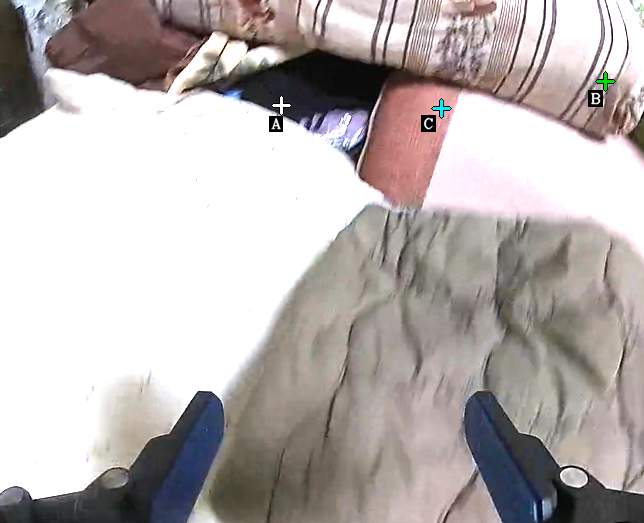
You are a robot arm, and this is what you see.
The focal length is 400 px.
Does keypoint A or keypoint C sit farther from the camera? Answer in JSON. {"answer": "keypoint A"}
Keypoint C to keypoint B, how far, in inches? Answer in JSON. {"answer_in": 9.1}
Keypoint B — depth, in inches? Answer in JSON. {"answer_in": 14.8}
